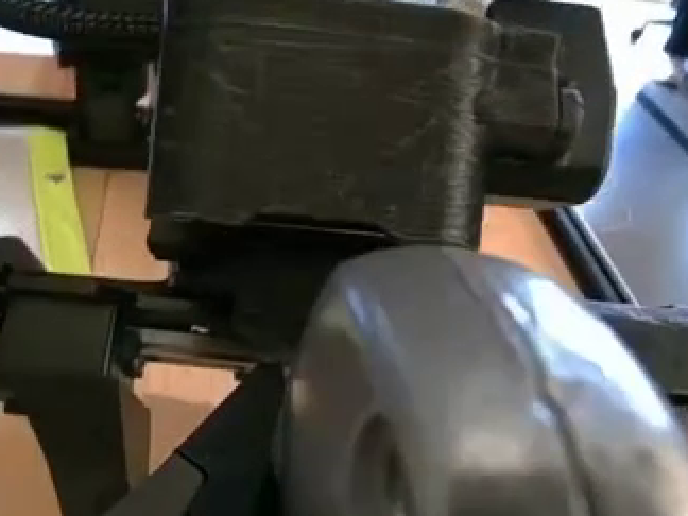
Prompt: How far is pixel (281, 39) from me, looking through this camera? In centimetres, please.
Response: 11.5

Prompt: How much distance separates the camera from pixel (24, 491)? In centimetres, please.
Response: 31.7

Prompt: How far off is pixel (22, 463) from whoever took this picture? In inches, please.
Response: 12.9

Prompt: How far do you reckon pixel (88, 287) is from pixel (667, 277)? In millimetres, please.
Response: 2095

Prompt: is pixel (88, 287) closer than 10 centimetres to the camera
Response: no

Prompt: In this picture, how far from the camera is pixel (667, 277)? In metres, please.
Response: 2.018

